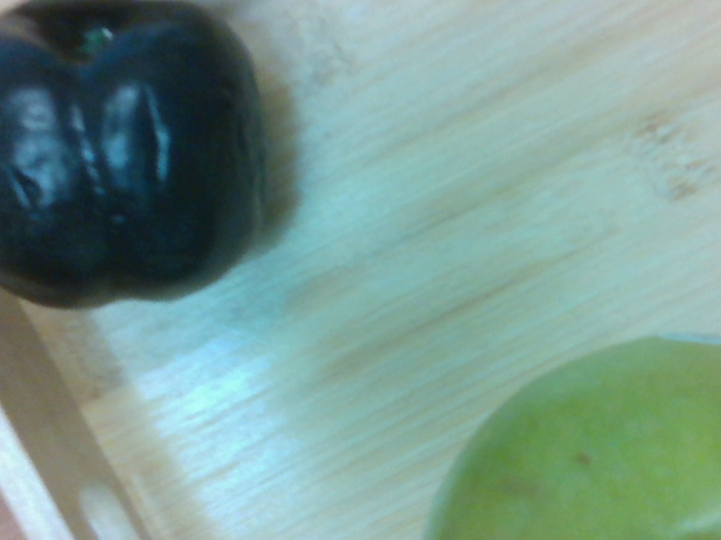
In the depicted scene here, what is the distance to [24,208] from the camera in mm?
178

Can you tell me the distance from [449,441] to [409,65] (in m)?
0.085

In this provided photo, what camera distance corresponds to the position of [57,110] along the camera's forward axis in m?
0.177

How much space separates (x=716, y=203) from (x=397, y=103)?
0.074m

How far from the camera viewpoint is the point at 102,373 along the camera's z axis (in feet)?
0.755

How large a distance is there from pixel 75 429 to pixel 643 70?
0.488ft

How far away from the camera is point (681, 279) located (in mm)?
223

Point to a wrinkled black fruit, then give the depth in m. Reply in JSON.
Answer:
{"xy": [98, 145], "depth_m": 0.177}

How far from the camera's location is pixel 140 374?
0.230 metres

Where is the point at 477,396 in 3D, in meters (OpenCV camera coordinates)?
(0.027, 0.029, 0.226)

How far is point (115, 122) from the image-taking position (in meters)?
0.176

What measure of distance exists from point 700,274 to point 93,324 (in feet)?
0.448

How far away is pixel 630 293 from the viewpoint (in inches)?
8.82

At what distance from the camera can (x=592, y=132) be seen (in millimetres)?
223

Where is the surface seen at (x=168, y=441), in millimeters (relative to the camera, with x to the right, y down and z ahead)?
(-43, 39, 230)
